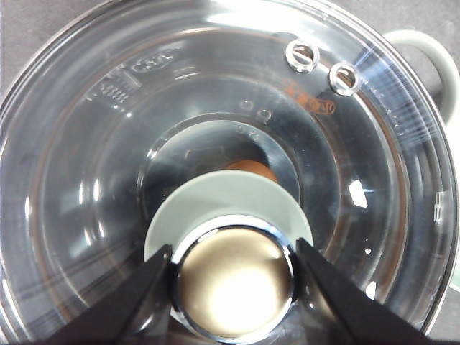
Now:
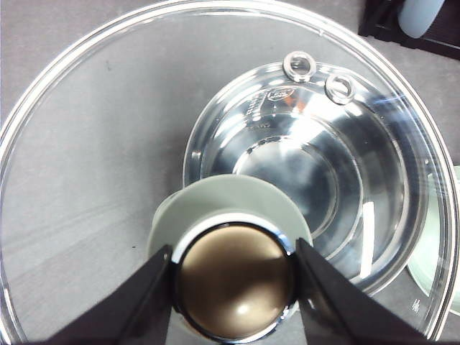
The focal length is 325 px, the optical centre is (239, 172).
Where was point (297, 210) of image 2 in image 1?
moved
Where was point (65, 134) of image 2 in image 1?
out of view
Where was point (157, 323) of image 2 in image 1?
on the gripper
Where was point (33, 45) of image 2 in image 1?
out of view
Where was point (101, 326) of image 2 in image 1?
on the gripper
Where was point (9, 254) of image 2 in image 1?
out of view
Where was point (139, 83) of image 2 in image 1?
out of view
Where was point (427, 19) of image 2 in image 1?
out of view
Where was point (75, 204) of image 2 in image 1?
out of view
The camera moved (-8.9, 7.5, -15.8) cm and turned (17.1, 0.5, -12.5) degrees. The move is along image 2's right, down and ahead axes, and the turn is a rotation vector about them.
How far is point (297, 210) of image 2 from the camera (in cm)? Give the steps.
Same point in image 1: it moved, so can't triangulate
Depth ≈ 14.3 cm
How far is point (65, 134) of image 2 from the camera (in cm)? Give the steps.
Same point in image 1: out of view, so can't triangulate
Depth ≈ 43.5 cm
